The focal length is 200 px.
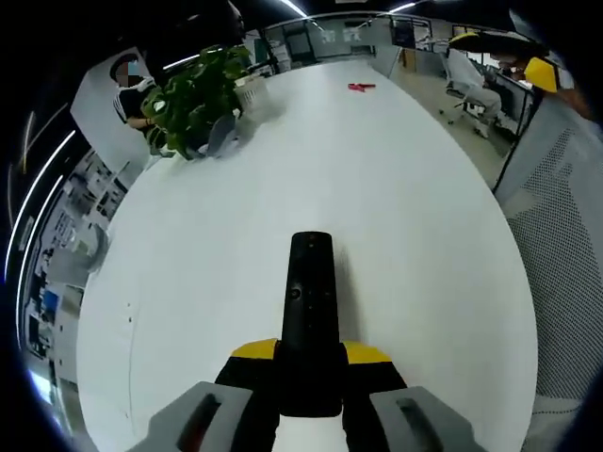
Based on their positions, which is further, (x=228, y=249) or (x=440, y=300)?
(x=228, y=249)

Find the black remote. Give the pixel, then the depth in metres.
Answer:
(310, 300), 0.123 metres

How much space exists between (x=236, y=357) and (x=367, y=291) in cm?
13.4

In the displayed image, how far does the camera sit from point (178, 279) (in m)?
0.243

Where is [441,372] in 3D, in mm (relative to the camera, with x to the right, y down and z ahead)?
(114, 116, 119)

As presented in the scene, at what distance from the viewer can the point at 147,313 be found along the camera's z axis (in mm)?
225

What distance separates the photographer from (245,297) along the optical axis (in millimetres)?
206

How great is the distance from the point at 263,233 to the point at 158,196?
0.413m

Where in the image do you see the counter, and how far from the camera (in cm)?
(217, 273), 23.2 cm

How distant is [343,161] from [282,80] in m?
0.945

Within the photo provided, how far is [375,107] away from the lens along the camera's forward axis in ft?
1.250

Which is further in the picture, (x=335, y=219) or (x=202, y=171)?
(x=202, y=171)

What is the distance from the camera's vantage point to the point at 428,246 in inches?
7.32

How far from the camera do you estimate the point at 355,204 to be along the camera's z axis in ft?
0.777

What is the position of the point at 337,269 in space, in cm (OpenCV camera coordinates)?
(2.6, 2.9, 19.8)

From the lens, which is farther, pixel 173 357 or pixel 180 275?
pixel 180 275

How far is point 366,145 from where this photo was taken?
11.78 inches

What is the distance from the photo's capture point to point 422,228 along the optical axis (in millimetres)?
198

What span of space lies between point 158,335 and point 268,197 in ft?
0.880
